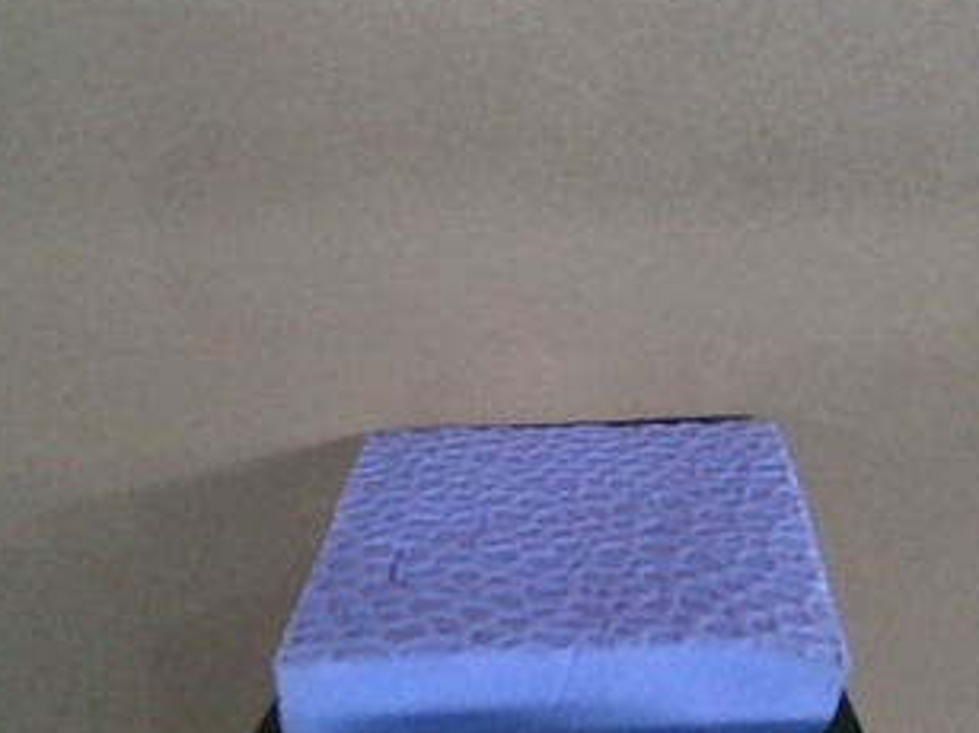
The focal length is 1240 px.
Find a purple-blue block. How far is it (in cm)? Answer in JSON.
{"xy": [562, 654], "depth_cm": 12.1}
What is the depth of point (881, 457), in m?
0.19
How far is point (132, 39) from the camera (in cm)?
15.5
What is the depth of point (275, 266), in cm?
16.7
